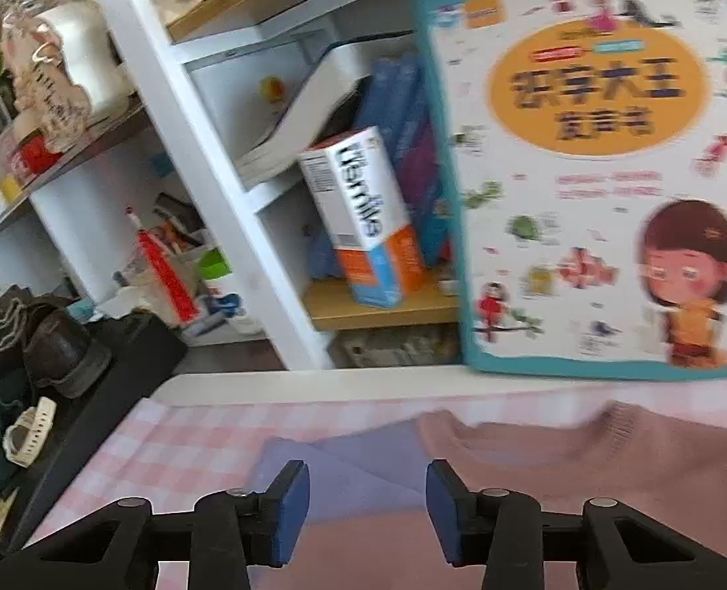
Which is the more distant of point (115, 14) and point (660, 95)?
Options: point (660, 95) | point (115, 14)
point (115, 14)
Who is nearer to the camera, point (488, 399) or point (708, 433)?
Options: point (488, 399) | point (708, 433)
point (708, 433)
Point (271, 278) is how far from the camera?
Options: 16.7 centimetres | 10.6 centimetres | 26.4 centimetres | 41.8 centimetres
41.8 centimetres
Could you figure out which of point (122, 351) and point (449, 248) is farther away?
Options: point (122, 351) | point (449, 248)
point (122, 351)
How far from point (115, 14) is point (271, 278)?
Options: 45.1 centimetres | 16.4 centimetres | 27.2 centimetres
27.2 centimetres
